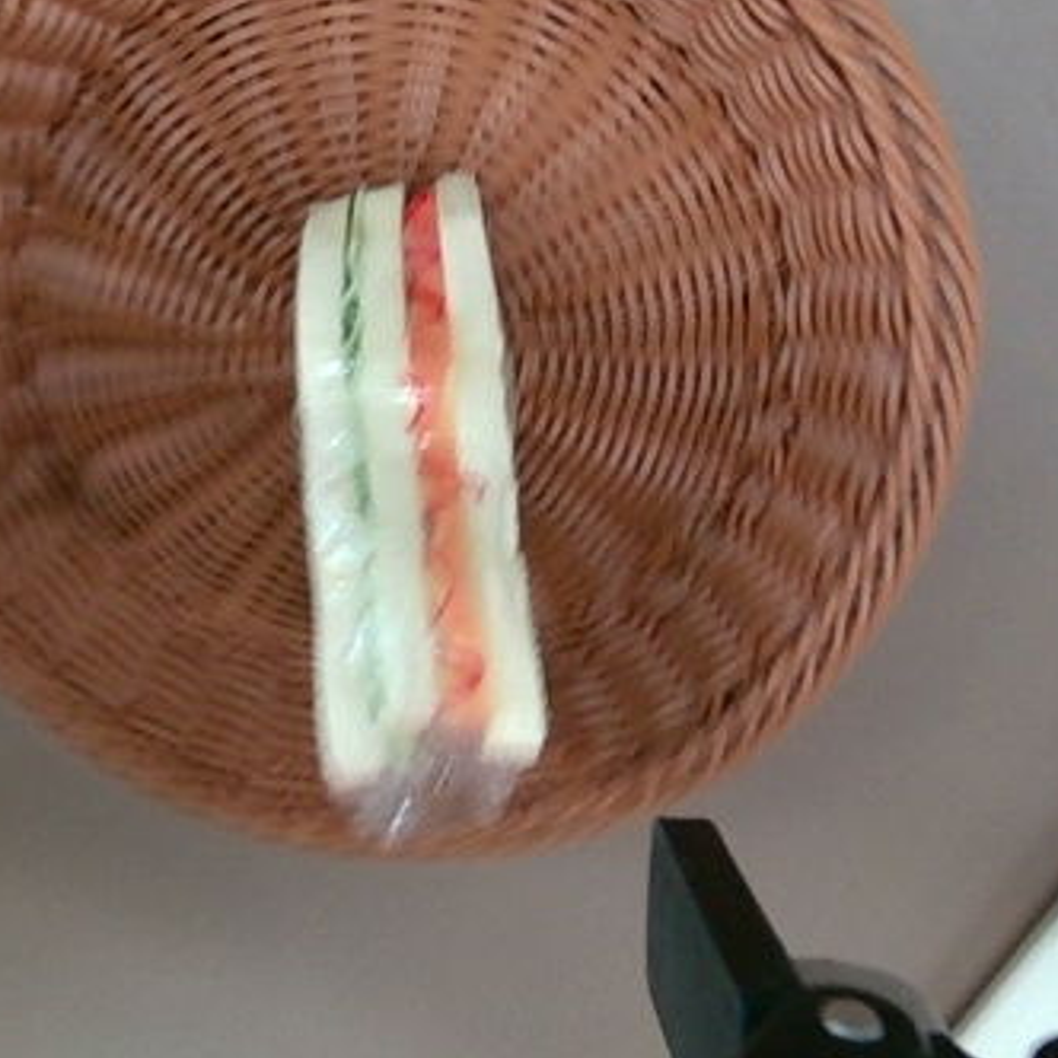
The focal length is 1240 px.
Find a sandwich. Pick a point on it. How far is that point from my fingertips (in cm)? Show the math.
Where the fingertips would meet: at (296, 836), depth ~ 16.3 cm
Sandwich: at (419, 514), depth ~ 28.2 cm
Ahead = object depth - fingertip depth = 28.2 - 16.3 = 11.9 cm
Right of the fingertips ~ 1.9 cm
Down from the fingertips ~ -3.6 cm
Total distance = sqrt(ahead**2 + right**2 + down**2) = sqrt(11.9**2 + 1.9**2 + (-3.6)**2) = 12.6 cm
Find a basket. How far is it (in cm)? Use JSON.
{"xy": [1, 297], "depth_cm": 35.3}
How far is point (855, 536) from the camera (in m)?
0.32
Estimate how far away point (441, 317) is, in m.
0.29
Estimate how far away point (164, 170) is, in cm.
34.2
